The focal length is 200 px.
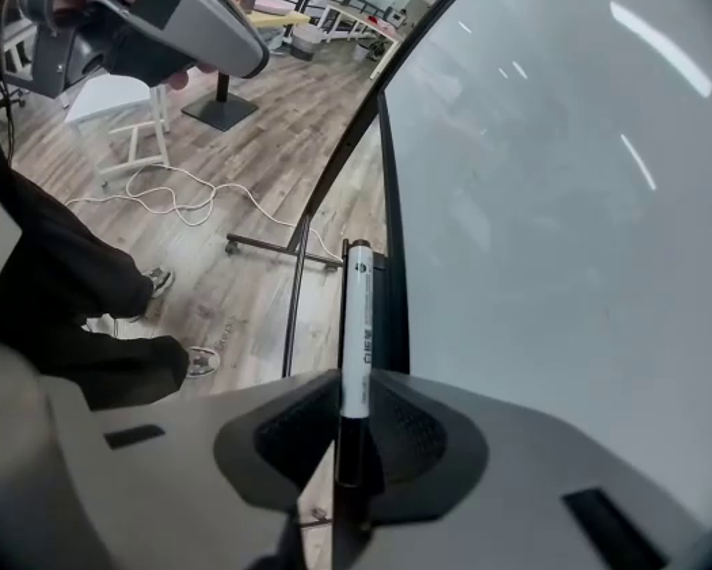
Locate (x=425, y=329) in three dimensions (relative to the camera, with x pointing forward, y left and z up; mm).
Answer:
(130, -45, -29)

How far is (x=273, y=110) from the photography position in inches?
47.07

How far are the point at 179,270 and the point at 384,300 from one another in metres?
0.97

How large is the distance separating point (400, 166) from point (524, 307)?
0.578ft

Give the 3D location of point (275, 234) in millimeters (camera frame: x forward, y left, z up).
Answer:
(1009, 420, 263)

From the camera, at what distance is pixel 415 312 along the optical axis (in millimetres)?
140

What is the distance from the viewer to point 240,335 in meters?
0.81

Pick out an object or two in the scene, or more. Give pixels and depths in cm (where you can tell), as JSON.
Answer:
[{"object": "whiteboard", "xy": [567, 194]}, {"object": "marker", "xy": [354, 316], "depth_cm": 12.7}]

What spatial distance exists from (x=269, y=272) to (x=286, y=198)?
1.519 ft

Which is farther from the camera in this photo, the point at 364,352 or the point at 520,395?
the point at 364,352

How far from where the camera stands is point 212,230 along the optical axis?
2.761ft

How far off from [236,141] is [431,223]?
1.45m

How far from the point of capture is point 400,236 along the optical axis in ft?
0.56

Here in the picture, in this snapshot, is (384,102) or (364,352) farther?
(384,102)

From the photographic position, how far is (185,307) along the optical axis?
71.2cm

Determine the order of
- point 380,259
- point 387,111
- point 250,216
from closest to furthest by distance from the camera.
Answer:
point 380,259 < point 387,111 < point 250,216

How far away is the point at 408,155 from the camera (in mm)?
180

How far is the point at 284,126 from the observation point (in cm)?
121.1
